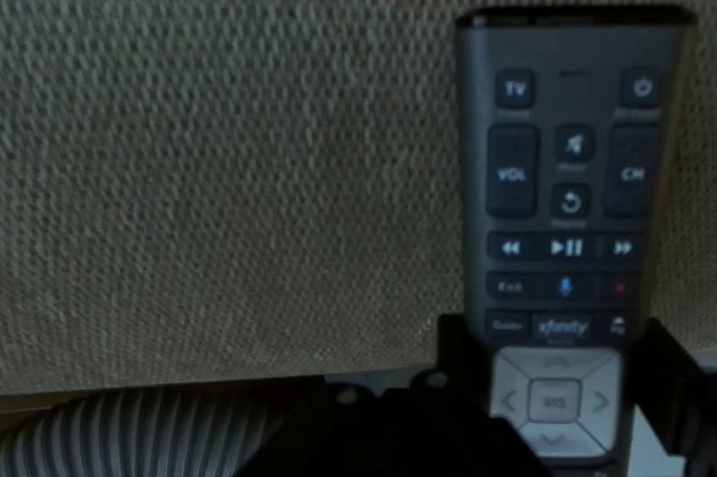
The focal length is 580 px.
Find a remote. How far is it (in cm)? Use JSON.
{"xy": [570, 72], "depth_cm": 11.7}
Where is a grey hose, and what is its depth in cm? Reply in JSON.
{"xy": [107, 471], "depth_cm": 45.6}
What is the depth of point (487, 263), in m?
0.138
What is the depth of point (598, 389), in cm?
15.0
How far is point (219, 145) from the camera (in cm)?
14.9
